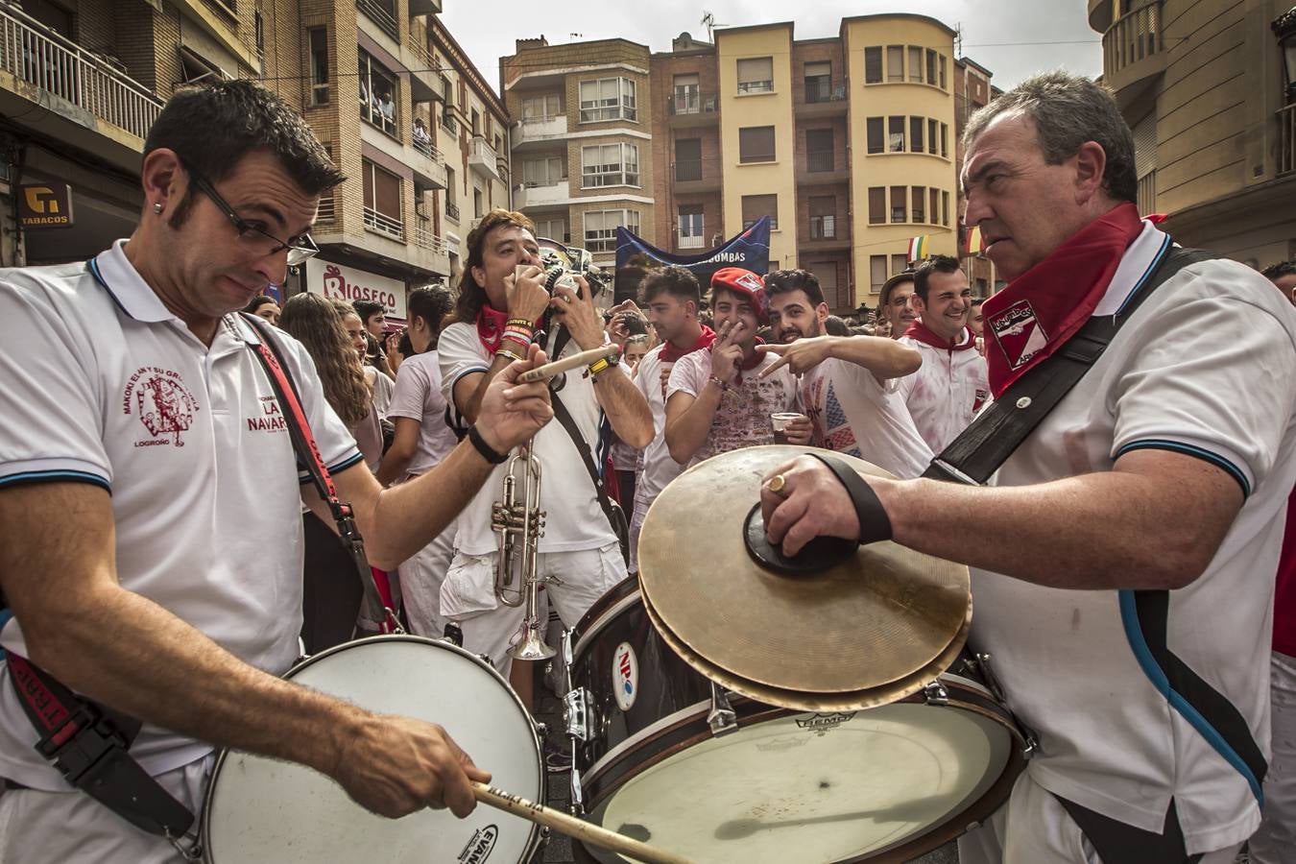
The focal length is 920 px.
How far are the wooden drumstick located at (570, 363) and the man wearing red cap located at (729, 381) from each other (millimetres)? Answer in a sentence.
The vector from the wooden drumstick located at (570, 363) to the man wearing red cap located at (729, 381) has a length of 1219 millimetres.

How far is pixel (276, 419) from me, looking through this camera (millimetres)? Answer in a sentence.
The distance from the camera to pixel (276, 419) is 1124 millimetres.

If you measured from the camera, how much farther would the drum hoop located at (765, 712) be than pixel (1168, 447) (millimetres)? Answer in a sentence.
The drum hoop located at (765, 712) sits deeper in the scene than pixel (1168, 447), by 143 millimetres.

